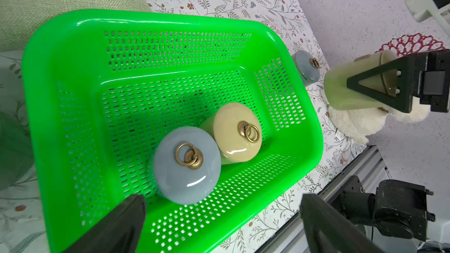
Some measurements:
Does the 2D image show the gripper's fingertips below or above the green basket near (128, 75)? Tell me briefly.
The gripper's fingertips appear below the green basket near (128, 75) in the 2D image.
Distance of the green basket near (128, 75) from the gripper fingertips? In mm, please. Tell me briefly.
From the end effector fingertips to the green basket near (128, 75) it is 252 mm.
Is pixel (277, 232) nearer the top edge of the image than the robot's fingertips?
No.
